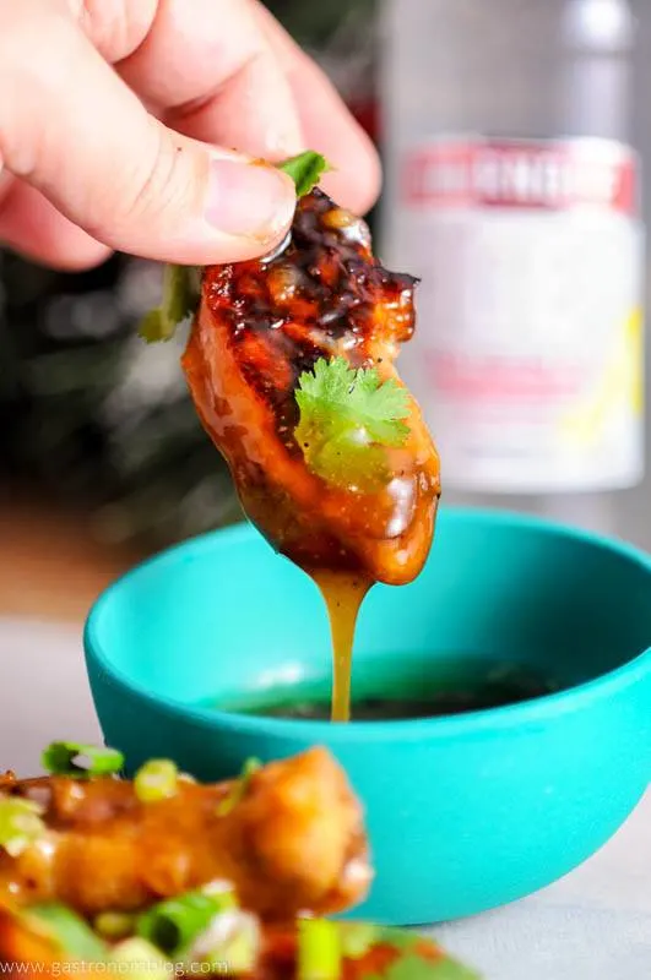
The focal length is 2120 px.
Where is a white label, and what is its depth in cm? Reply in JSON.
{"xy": [527, 312], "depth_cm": 64.9}
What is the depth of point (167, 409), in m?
0.750
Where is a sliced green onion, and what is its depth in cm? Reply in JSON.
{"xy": [182, 919], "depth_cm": 33.7}
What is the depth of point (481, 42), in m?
0.688
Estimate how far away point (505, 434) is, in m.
0.652
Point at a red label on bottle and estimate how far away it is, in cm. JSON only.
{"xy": [522, 175], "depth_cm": 63.2}
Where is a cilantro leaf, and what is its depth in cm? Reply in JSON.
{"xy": [350, 422], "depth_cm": 39.0}
